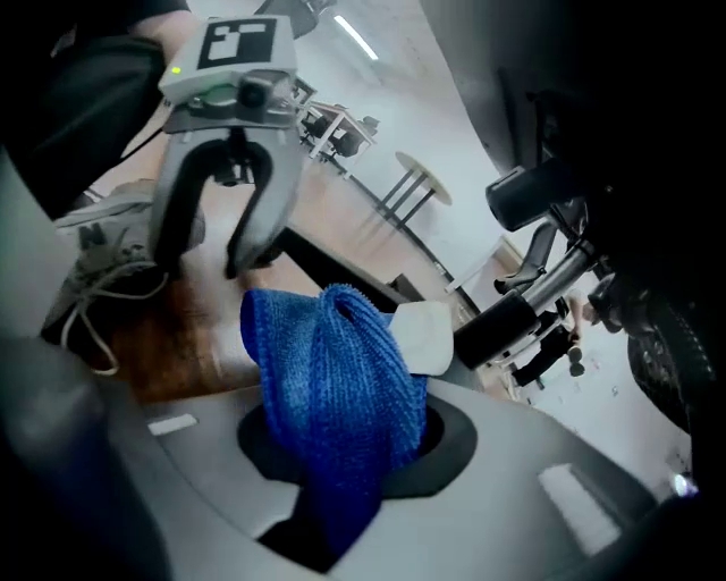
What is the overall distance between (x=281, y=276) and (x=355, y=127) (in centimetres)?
291.3

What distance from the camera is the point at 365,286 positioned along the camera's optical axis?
0.193 meters

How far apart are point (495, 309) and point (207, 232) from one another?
44.5cm

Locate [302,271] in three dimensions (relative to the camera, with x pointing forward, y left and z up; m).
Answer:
(0.351, 0.126, 0.032)

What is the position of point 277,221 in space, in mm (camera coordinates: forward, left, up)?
(104, 57, 44)

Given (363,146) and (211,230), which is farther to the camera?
(363,146)

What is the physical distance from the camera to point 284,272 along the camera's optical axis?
12.45 inches

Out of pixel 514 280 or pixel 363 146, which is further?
pixel 363 146

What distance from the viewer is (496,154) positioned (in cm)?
21.9

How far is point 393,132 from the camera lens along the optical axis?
2323 millimetres

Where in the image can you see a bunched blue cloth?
[329, 363]

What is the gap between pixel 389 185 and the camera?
97.79 inches

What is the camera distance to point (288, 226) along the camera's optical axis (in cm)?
22.2

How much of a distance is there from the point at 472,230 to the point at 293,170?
2.657 metres

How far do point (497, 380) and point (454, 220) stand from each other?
208.8 centimetres

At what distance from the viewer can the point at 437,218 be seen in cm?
228.1

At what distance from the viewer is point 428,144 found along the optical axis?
215.2 cm

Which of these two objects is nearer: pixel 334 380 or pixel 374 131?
pixel 334 380
